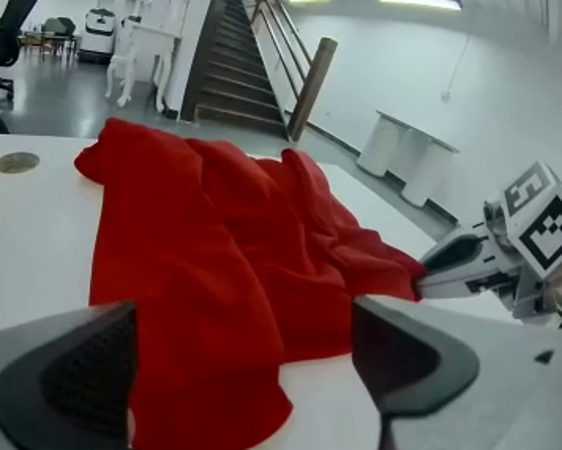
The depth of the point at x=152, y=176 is 0.20 m.
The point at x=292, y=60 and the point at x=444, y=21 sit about 2.13 m from each other.
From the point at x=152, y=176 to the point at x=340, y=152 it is 3.39 m.
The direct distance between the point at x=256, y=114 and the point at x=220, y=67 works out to 0.76 m.
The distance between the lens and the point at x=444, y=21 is 2.15 m.
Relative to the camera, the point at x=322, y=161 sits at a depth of 2.61 m.
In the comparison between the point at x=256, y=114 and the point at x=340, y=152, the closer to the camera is the point at x=256, y=114.
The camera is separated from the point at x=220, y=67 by 2.42 m.
